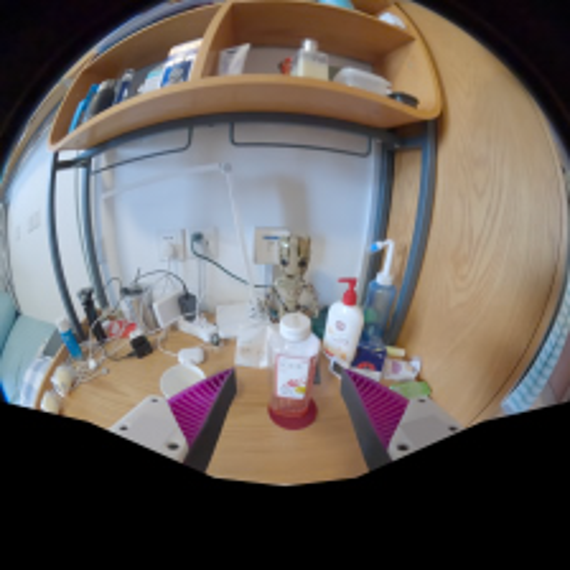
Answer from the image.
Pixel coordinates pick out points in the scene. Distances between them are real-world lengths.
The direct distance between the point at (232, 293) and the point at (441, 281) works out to 52.2 cm.
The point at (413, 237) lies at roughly 39.6 cm from the camera.
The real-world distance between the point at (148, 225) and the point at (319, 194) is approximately 46.0 cm.
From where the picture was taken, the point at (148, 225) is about 50.2 cm away.
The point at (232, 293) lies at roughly 61.7 cm from the camera.
